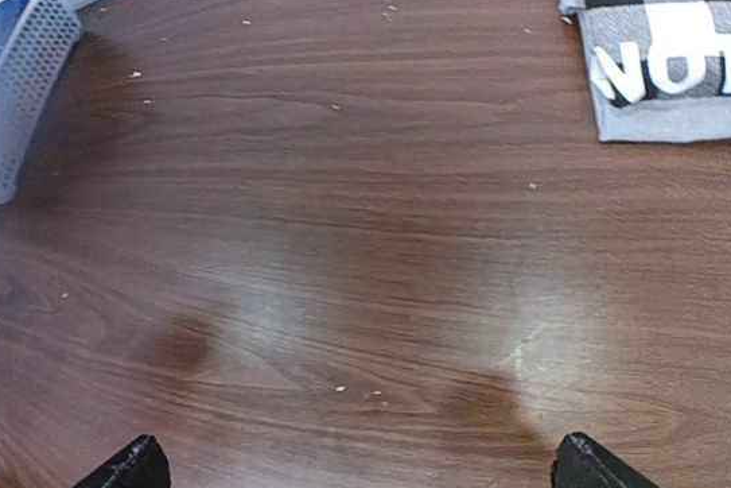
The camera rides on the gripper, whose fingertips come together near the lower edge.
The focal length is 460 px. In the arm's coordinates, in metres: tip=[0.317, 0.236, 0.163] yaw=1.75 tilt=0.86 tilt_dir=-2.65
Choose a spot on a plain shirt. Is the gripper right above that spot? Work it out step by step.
Plain shirt: pixel (685, 119)
Where the gripper would land: (459, 430)
Offset right in the picture ≈ 0.157 m
Offset up in the picture ≈ 0.153 m
Picture right, in the arm's axes = (cos(yaw), sin(yaw)) = (cos(1.75), sin(1.75)) = (-0.178, 0.984)
Picture up, in the arm's axes = (-sin(yaw), cos(yaw)) = (-0.984, -0.178)
Move = offset right × picture right + offset up × picture up = 0.157 × (-0.178, 0.984) + 0.153 × (-0.984, -0.178) = (-0.178, 0.127) m
Target = tip + move = (0.317, 0.236) + (-0.178, 0.127) = (0.139, 0.363) m
Length of the move = √((-0.178)² + 0.127²) = 0.219 m
Lined up (within 0.02 m)? 0.219 ≥ 0.02, so no
